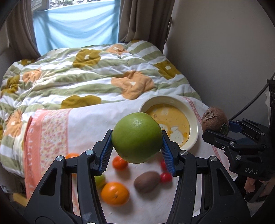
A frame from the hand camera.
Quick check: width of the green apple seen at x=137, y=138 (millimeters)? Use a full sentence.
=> The width of the green apple seen at x=137, y=138 is 47 millimeters.
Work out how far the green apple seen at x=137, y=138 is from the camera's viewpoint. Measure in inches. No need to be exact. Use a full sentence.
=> In camera coordinates, the green apple seen at x=137, y=138 has a depth of 3 inches.
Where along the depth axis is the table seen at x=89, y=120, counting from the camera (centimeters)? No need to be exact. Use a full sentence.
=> Along the camera's viewing axis, the table seen at x=89, y=120 is 29 centimeters out.
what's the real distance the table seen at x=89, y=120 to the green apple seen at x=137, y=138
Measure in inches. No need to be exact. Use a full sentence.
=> The segment joining the table seen at x=89, y=120 and the green apple seen at x=137, y=138 has a length of 10 inches.
